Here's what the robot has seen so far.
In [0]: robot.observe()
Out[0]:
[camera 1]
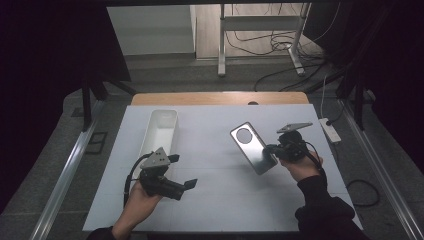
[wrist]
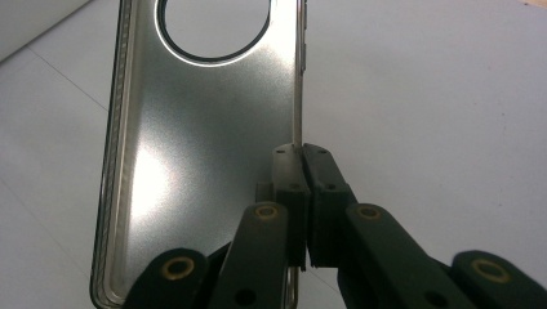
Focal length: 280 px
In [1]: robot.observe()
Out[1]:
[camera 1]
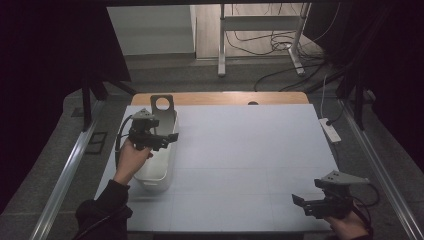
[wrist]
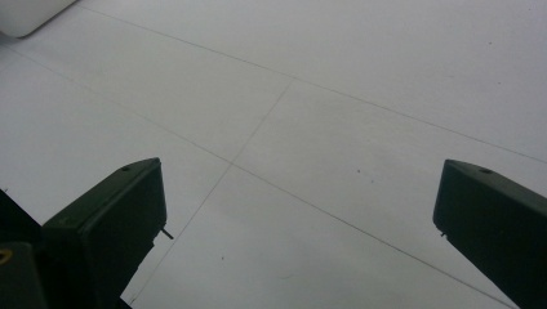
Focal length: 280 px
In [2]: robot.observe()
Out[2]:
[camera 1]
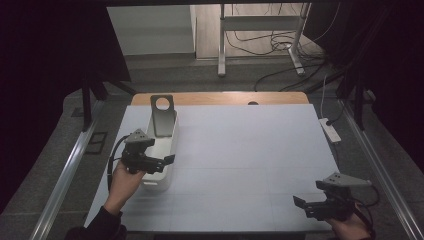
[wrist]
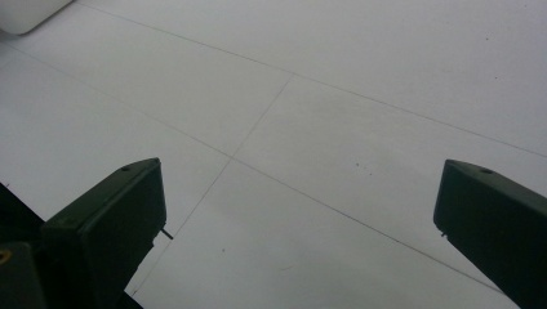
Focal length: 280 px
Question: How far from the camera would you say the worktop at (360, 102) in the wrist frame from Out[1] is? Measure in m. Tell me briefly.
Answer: 0.217 meters from the camera.

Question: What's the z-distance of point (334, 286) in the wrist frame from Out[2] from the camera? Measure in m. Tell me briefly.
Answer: Roughly 0.158 meters.

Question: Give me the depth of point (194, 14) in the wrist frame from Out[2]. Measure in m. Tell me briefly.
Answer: Roughly 0.308 meters from the viewpoint.

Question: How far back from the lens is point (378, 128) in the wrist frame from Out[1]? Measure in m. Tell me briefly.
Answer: Around 0.204 meters.

